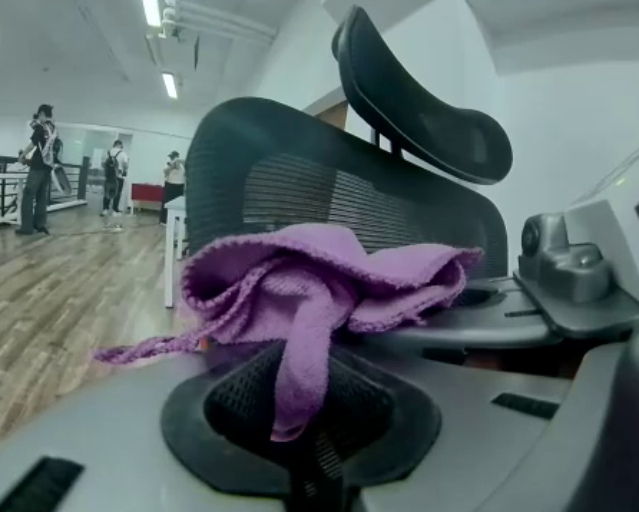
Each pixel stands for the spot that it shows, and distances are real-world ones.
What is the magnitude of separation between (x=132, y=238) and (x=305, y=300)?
136.97 inches

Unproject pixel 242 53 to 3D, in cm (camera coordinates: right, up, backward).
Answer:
(-102.5, 288.1, -217.5)

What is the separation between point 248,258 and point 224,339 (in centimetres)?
4.1

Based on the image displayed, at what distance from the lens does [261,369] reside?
0.08 meters

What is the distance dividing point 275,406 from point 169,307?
1.71m

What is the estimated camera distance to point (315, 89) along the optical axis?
948 mm

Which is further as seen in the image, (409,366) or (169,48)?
(169,48)

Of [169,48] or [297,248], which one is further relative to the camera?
[169,48]

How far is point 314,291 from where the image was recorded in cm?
9.8

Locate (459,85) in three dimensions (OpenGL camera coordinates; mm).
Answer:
(300, 338, -329)

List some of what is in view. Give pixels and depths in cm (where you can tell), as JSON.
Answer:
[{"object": "headrest", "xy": [421, 109]}, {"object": "cloth", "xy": [321, 284], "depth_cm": 10.0}]

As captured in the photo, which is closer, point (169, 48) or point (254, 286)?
point (254, 286)

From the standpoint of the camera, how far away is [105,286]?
1.30 m

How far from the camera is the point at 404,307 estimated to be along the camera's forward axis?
0.348 feet

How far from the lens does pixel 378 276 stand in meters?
0.10

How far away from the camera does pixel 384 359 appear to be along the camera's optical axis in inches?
3.26

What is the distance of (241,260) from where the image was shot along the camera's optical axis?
0.10 m

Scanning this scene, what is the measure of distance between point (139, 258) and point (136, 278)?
512 mm
